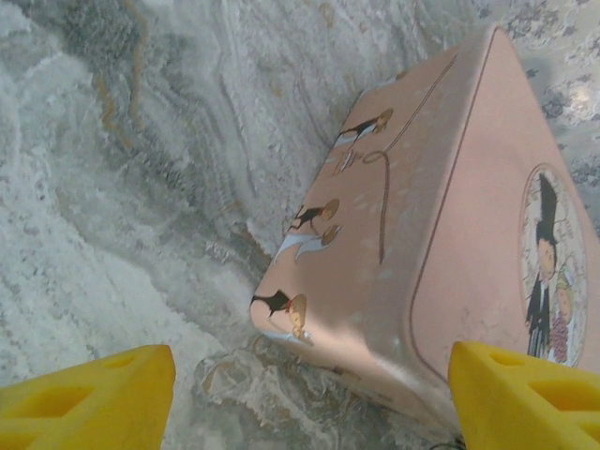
> Give a pixel on the box, and its distance along the optical axis in inches.
(x=421, y=234), 4.8 inches
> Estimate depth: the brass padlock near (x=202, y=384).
I don't see a brass padlock.
